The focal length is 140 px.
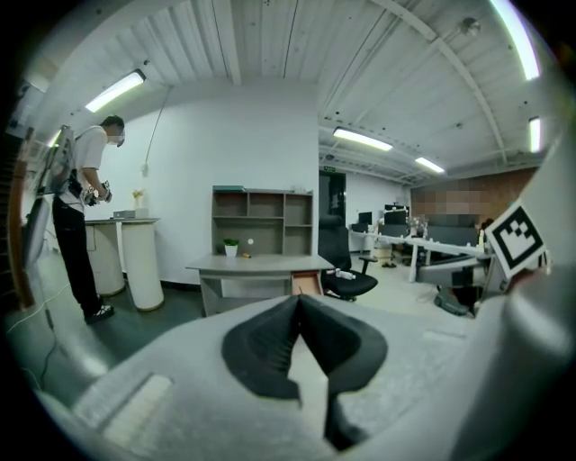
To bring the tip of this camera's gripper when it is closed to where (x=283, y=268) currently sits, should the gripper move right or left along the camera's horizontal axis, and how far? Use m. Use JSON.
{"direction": "left", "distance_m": 0.066}

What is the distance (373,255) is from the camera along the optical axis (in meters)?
2.931

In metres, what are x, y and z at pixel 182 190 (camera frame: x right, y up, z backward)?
(-1.094, 0.376, -1.101)

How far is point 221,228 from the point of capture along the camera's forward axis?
1.184 m

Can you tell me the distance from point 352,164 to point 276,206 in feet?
11.523

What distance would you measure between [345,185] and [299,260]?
11.846ft

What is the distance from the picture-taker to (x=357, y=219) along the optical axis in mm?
4010

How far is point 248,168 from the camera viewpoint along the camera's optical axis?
119.2 centimetres

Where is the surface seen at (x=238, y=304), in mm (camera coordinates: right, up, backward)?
(-473, -671, -1053)

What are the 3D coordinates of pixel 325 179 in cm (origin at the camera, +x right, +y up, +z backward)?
(108.8, 163.9, -435.0)

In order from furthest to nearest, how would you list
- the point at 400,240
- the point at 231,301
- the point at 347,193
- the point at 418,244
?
the point at 347,193 → the point at 400,240 → the point at 418,244 → the point at 231,301

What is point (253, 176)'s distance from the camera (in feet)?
3.951

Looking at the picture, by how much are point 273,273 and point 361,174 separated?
4.407m

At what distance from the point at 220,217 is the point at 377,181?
484.3 centimetres

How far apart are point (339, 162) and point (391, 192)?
2.317 metres

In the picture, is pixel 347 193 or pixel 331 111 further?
pixel 347 193

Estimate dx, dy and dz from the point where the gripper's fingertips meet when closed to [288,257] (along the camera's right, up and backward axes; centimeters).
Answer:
(-4.5, -19.6, -101.3)

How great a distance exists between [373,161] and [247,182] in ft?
10.925

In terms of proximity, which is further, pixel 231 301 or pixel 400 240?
pixel 400 240

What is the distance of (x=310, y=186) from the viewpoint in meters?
1.291

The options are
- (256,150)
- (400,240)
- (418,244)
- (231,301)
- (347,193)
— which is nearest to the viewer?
(231,301)

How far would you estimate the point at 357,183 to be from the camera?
156.22 inches

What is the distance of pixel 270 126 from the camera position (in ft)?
3.907

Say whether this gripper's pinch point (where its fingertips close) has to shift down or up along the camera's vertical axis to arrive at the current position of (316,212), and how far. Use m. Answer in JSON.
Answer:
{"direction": "up", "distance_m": 0.212}

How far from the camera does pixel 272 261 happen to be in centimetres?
102.1

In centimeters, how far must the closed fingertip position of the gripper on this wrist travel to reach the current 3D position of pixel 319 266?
85.1

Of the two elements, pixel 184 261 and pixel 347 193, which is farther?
pixel 347 193
